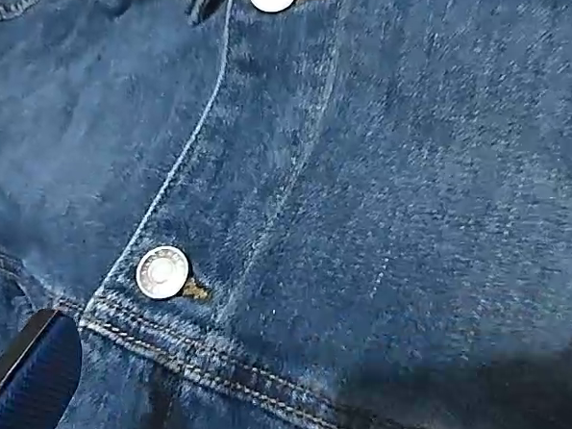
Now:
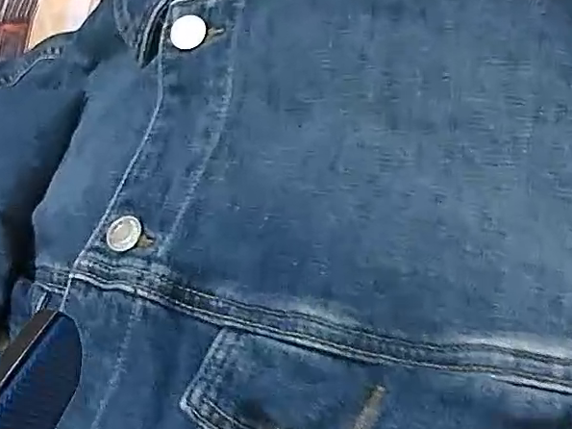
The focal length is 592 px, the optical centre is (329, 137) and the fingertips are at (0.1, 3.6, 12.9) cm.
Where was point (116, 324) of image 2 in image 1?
[149, 411]
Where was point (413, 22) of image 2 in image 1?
out of view
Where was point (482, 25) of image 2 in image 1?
out of view
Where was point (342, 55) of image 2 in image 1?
[506, 61]
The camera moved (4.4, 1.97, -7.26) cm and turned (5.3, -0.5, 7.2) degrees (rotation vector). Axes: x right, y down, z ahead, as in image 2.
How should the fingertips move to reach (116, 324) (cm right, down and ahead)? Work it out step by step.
In image 1: (149, 411)
Lens distortion: large, but it has little effect on this depth
Without the rotation = (149, 411) rotated by (-5.3, 0.5, -7.2) degrees = (187, 501)
Parallax in y = 501 - 324 = 177 px
Pixels from centre = 501 - 137 = 364 px
Depth = (focal length · move down - pixels from centre · move ahead) / parallax = (592 · 1.97 - 364 · (-7.26)) / 177 = (1166.24 - (-2642.64)) / 177 = 3808.88 / 177 = 21.5 cm
Right of the camera ≈ -8.4 cm
Down from the camera ≈ 7.4 cm
From the fingertips = (right, down, depth) - fingertips = (-8.4, 7.4, 21.5) - (0.1, 3.6, 12.9) = (-8.5, 3.8, 8.6) cm
Between the fingers? no
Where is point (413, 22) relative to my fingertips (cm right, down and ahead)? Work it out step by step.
In image 1: out of view, so can't triangulate
Depth ≈ 22.6 cm
Right of the camera = (x - centre x) · depth / focal length = (413 - 329) · 22.6 / 592 = 3.2 cm
Down from the camera = (y - centre y) · depth / focal length = (22 - 137) · 22.6 / 592 = -4.4 cm
From the fingertips = (right, down, depth) - fingertips = (3.2, -4.4, 22.6) - (0.1, 3.6, 12.9) = (3.1, -8.0, 9.7) cm
Between the fingers? no
